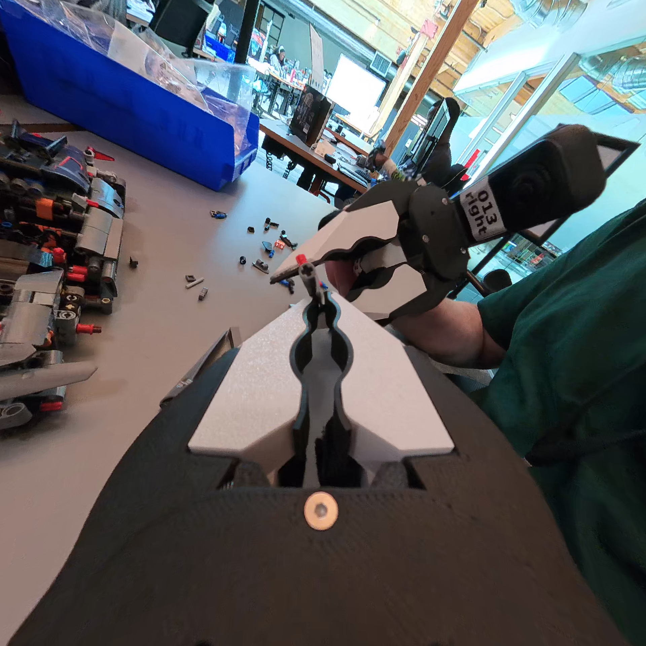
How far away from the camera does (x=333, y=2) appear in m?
4.730

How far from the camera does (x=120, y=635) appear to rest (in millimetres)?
37

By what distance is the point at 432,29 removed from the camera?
452.7 cm

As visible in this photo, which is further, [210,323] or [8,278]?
[210,323]

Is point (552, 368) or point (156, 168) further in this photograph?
point (156, 168)

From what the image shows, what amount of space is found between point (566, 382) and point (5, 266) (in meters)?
0.418

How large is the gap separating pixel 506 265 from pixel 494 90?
3298 mm

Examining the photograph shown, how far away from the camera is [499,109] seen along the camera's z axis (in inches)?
155.74

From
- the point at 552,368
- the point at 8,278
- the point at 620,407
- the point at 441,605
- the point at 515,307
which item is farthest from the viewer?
the point at 515,307

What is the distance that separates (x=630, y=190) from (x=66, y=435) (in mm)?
4374

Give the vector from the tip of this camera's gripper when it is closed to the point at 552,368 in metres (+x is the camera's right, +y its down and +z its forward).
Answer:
(0.218, 0.059, 0.106)

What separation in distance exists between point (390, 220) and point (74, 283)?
23.0 cm

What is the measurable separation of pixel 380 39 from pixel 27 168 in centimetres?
711.9

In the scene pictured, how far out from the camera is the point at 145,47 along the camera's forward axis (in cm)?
35.6

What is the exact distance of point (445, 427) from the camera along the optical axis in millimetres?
68

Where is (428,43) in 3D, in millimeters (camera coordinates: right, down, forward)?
(1835, -4876, 4730)

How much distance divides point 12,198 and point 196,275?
0.133 meters

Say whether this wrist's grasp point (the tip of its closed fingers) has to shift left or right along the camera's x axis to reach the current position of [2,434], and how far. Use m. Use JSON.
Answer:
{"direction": "left", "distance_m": 0.162}

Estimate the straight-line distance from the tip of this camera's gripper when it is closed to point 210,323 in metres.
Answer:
0.144

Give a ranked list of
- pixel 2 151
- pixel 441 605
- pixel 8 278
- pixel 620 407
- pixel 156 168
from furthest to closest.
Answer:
pixel 156 168 → pixel 620 407 → pixel 2 151 → pixel 8 278 → pixel 441 605

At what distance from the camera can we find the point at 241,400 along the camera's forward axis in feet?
0.246

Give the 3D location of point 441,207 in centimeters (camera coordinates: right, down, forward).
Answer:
(9.1, -8.9, 20.8)

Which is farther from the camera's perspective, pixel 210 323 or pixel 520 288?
pixel 520 288

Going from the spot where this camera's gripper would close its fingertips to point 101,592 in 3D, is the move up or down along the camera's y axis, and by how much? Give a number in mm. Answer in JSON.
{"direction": "down", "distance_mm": 56}

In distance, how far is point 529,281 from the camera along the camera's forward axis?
14.11 inches

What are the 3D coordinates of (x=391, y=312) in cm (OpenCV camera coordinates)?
(4.5, -0.7, 17.8)

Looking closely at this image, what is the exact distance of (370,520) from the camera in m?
0.048
